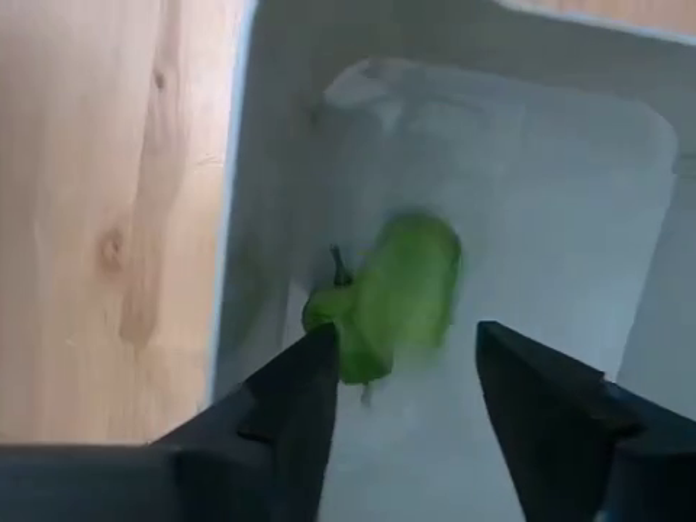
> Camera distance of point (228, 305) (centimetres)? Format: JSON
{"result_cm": 9}
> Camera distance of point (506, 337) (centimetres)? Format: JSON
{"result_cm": 9}
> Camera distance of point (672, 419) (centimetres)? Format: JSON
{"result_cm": 6}
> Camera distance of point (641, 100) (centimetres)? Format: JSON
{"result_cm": 14}
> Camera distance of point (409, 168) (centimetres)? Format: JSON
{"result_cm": 15}
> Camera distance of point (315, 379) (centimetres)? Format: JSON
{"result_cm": 8}
